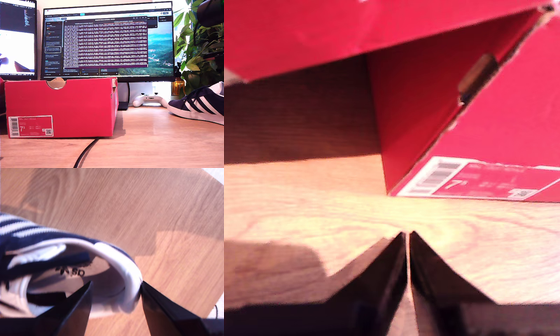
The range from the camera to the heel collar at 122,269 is 0.12 m.
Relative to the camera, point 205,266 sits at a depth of 0.23 m.
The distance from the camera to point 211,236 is 0.23 m.
